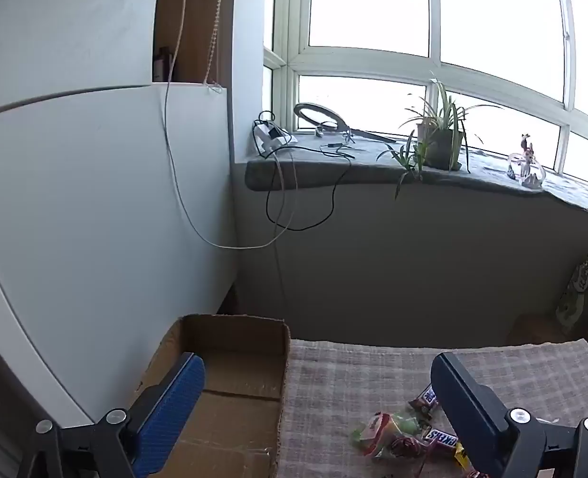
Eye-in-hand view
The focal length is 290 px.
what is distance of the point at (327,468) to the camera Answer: I'd estimate 24.6 cm.
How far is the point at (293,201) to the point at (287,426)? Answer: ~54.2 cm
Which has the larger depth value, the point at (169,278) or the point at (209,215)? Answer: The point at (209,215) is the more distant one.
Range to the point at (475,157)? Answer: Maybe 100.2 cm.
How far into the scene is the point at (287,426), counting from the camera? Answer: Approximately 30.0 cm.
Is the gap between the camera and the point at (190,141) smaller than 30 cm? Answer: Nope.
